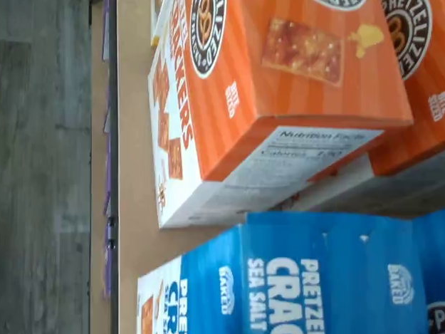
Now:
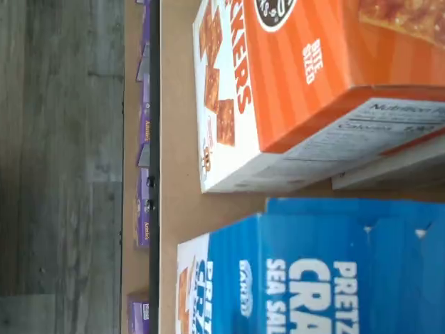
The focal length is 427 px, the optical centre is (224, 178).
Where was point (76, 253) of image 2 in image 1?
[42, 307]
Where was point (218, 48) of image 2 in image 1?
[166, 94]
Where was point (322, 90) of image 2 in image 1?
[240, 121]
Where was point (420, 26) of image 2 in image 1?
[313, 68]
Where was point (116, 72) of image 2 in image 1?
[83, 125]
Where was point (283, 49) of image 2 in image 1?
[212, 91]
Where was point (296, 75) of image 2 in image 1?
[222, 112]
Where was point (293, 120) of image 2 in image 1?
[223, 149]
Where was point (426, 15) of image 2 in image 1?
[318, 59]
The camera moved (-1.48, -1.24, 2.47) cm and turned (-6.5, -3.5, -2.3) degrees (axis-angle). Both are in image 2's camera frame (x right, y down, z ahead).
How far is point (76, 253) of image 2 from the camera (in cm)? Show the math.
Same point in image 1: (42, 307)
Lens distortion: small
With the camera's turn undone = (42, 307) rotated by (6.5, 3.5, 2.3) degrees = (73, 247)
Shift in y = 247 − 253 = -6 px, too small to triangulate
Estimated depth ≈ 95.9 cm
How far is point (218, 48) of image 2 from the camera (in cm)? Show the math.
Same point in image 1: (166, 94)
Lens distortion: small
With the camera's turn undone = (166, 94) rotated by (6.5, 3.5, 2.3) degrees = (196, 41)
Shift in x = 196 − 218 = -22 px
Pixels from centre = 196 − 224 = -28 px
Depth = (focal length × move right − pixels from centre × move ahead) / shift = (427 × (-1.48) − (-28) × 2.47) / (-22) = (-631.96 − (-69.16)) / (-22) = -562.8 / (-22) = 25.6 cm
